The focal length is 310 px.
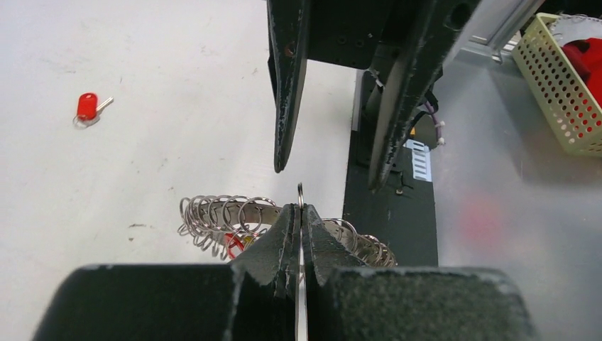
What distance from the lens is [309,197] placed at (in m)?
0.398

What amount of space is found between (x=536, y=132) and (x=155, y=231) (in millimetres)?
633

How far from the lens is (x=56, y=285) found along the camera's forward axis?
0.297 metres

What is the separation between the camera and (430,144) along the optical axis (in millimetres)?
487

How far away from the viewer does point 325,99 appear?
1.604ft

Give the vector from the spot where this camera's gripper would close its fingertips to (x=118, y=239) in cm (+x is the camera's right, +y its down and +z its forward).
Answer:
(-20.0, 5.2, 18.0)

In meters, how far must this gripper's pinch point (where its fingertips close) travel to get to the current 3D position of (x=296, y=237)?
0.046

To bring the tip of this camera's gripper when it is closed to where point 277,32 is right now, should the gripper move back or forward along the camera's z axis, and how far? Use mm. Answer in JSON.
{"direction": "back", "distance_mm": 22}

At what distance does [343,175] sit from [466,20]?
312 mm

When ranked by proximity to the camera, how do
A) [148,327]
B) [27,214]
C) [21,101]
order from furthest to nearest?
1. [21,101]
2. [27,214]
3. [148,327]

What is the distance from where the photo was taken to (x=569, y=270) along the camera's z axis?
1.366 feet

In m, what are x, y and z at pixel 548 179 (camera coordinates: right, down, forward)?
(0.396, 0.009, 0.495)

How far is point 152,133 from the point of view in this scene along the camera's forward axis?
1.322 ft

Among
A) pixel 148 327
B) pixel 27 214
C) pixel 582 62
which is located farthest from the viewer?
pixel 582 62

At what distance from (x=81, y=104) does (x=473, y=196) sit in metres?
0.555

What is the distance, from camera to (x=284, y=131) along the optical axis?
144 millimetres

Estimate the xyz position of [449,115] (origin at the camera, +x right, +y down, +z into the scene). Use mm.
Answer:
(250, -101, 529)

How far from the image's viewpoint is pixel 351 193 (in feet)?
1.354

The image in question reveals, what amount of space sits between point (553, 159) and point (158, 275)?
0.659 metres

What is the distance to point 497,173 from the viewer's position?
0.482 metres

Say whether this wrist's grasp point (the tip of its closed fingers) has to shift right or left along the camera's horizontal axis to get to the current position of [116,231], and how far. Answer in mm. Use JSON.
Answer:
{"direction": "left", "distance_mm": 203}

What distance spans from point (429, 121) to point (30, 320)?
56.0 cm

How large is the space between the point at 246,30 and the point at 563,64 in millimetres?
558

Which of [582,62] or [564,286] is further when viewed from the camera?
[582,62]

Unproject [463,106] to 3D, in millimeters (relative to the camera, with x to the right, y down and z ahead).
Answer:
(284, -119, 546)

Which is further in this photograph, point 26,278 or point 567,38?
point 567,38
